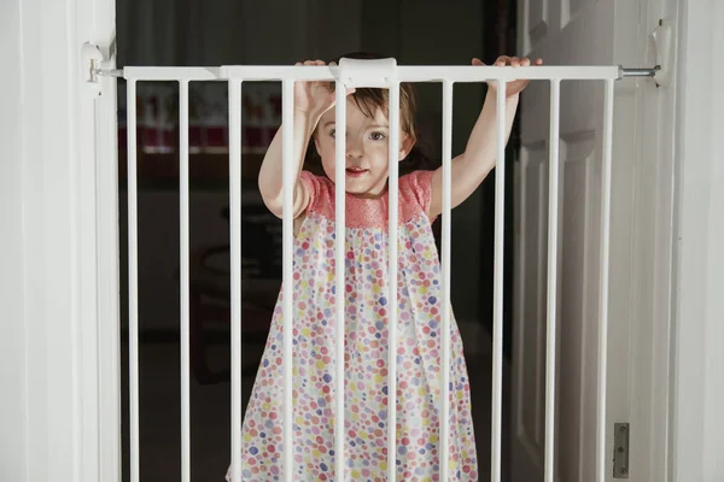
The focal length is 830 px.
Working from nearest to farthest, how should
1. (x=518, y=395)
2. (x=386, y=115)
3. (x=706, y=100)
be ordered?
(x=706, y=100), (x=386, y=115), (x=518, y=395)

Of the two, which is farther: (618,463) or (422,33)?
(422,33)

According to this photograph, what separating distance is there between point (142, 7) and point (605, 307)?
1.36 meters

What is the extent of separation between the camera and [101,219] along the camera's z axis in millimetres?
1109

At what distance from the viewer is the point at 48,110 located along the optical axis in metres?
0.99

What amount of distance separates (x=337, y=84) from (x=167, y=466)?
3.97ft

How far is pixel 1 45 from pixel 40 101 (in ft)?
0.26

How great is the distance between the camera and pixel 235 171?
1005 mm

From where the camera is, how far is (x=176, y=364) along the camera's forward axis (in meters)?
2.00

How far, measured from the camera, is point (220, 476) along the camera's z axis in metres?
1.84

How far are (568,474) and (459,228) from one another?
701 mm

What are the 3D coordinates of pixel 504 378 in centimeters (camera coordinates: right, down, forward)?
(33, 32, 193)

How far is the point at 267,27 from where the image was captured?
6.31 feet

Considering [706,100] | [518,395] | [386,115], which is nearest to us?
[706,100]

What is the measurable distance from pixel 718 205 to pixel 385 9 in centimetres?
109

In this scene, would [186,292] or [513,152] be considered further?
[513,152]

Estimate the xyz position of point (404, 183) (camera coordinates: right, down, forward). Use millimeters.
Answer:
(67, -90, 1292)

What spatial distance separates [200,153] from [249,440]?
2.84 feet

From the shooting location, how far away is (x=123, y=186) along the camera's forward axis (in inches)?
80.3

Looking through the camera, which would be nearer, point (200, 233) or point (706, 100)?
point (706, 100)

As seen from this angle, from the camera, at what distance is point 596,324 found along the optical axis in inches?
49.3

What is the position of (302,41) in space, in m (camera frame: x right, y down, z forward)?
(-0.14, -0.46, 1.91)

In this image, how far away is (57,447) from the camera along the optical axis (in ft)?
3.35
